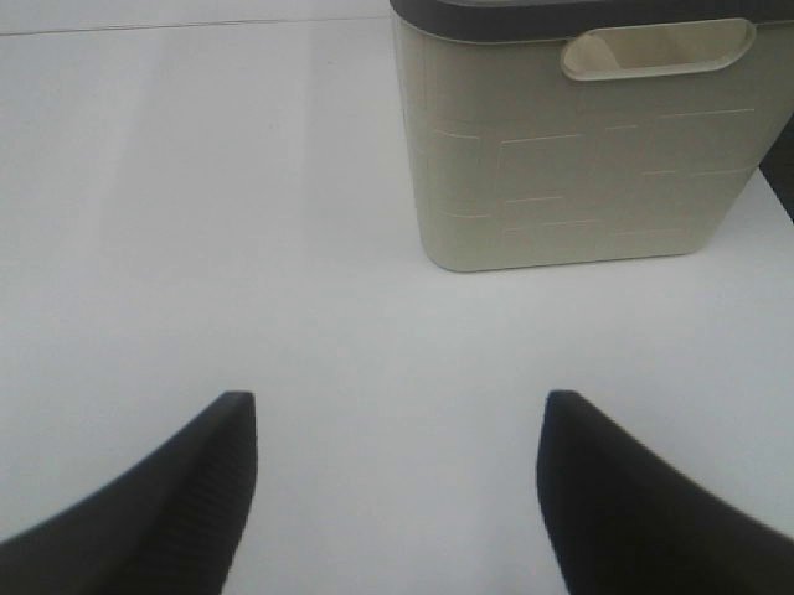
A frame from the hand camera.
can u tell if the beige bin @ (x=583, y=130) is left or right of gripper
right
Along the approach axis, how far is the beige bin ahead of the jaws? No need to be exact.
about 235 mm
